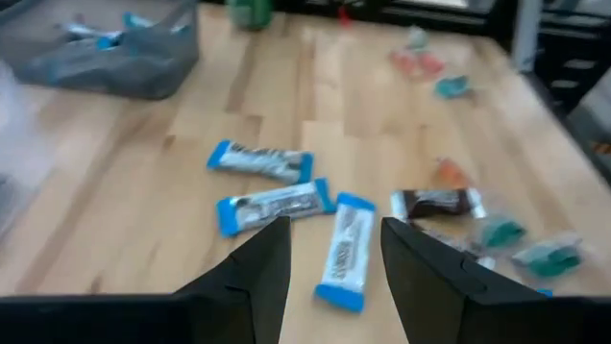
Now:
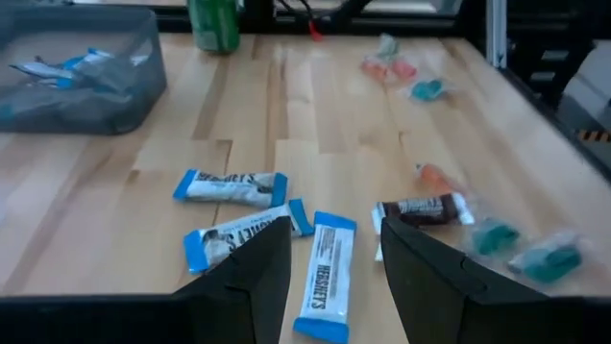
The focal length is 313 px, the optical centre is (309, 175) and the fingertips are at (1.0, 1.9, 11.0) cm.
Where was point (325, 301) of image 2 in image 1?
[345, 272]
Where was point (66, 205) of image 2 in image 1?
[107, 163]
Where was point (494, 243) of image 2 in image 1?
[502, 237]
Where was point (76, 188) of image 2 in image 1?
[115, 148]
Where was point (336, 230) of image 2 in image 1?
[357, 210]
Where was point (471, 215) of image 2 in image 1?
[482, 210]
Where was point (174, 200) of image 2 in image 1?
[208, 167]
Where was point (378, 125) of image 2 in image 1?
[400, 116]
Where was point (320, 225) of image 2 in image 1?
[342, 204]
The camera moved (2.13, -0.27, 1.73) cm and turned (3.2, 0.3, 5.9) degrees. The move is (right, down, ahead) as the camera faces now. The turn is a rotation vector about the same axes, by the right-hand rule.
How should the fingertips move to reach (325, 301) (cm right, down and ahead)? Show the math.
Match in image 1: (345, 272)
Lens distortion: small
With the camera's turn undone = (345, 272) rotated by (-3.2, -0.3, -5.9) degrees = (355, 287)
Disparity in x = 355 - 325 = 30 px
Pixels from centre = 355 - 309 = 46 px
Depth = (focal length * move right - pixels from centre * move ahead) / disparity = (313 * 2.13 - 46 * 1.73) / 30 = (666.69 - 79.58) / 30 = 587.11 / 30 = 19.6 cm
Right of the camera = (x - centre x) * depth / focal length = (325 - 309) * 19.6 / 313 = 1.0 cm
Down from the camera = (y - centre y) * depth / focal length = (301 - 175) * 19.6 / 313 = 7.9 cm
Offset = (right, down, depth) - fingertips = (1.0, 7.9, 19.6) - (1.0, 1.9, 11.0) = (0.0, 6.0, 8.6) cm
Is that point where the fingertips would close? no
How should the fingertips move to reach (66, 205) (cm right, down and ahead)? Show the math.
Match in image 1: (107, 163)
Lens distortion: small
With the camera's turn undone = (107, 163) rotated by (-3.2, -0.3, -5.9) degrees = (105, 201)
Disparity in x = 105 - 66 = 39 px
Pixels from centre = 105 - 309 = -204 px
Depth = (focal length * move right - pixels from centre * move ahead) / disparity = (313 * 2.13 - (-204) * 1.73) / 39 = (666.69 - (-352.92)) / 39 = 1019.61 / 39 = 26.1 cm
Right of the camera ≈ -20.5 cm
Down from the camera ≈ 2.5 cm
Offset = (right, down, depth) - fingertips = (-20.5, 2.5, 26.1) - (1.0, 1.9, 11.0) = (-21.5, 0.6, 15.1) cm
Is that point where the fingertips would close? no
